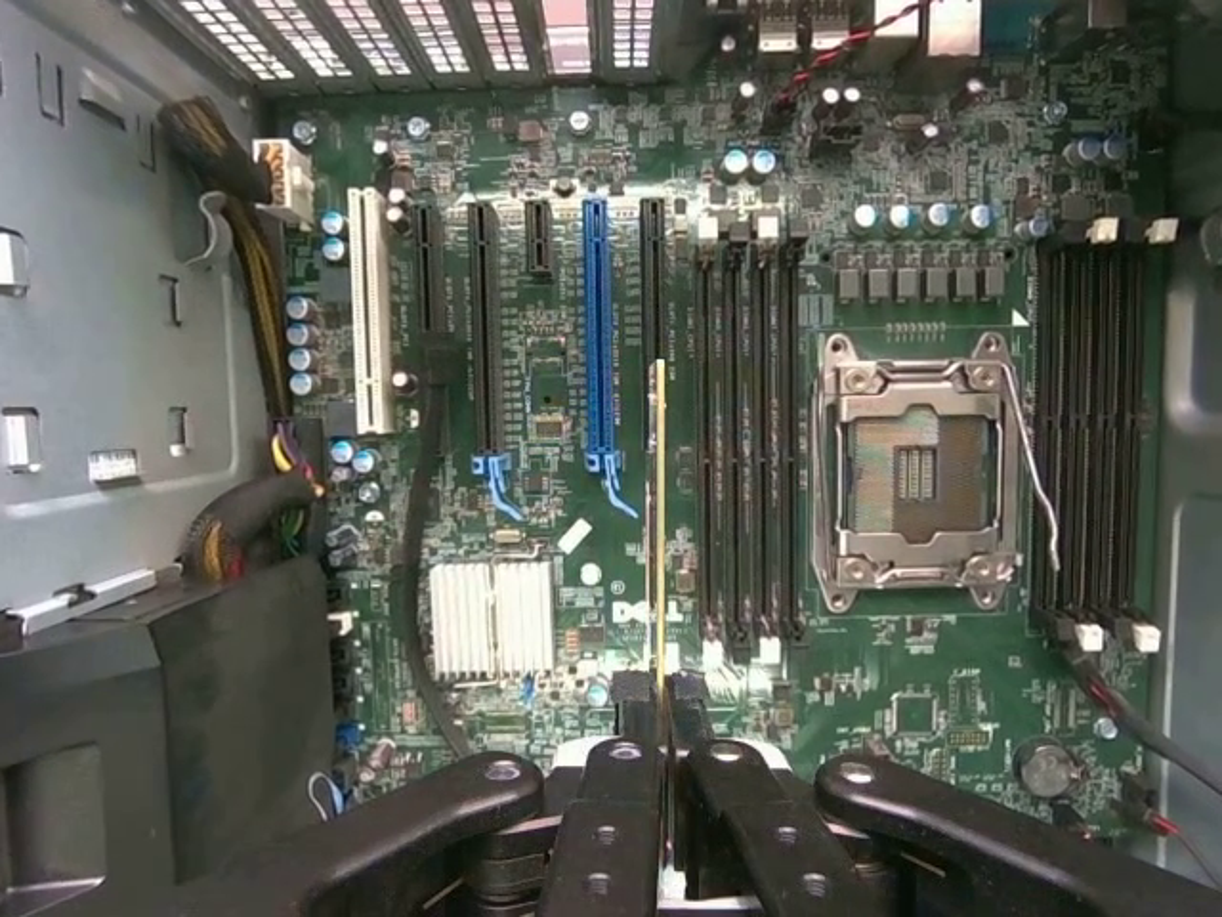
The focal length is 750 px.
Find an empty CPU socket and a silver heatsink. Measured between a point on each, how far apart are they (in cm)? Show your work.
Empty CPU socket: pixel (913, 469), depth ≈ 27.6 cm
Silver heatsink: pixel (493, 616), depth ≈ 28.0 cm
Difference across the image ≈ 16.4 cm
Depth difference = 28.0 - 27.6 = 0.4 cm
Total distance = √(difference across the image² + depth difference²) = √(16.4² + 0.4²) = 16.4 cm
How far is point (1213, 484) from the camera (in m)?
0.256
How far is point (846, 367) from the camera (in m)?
0.274
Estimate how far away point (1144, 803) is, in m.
0.281
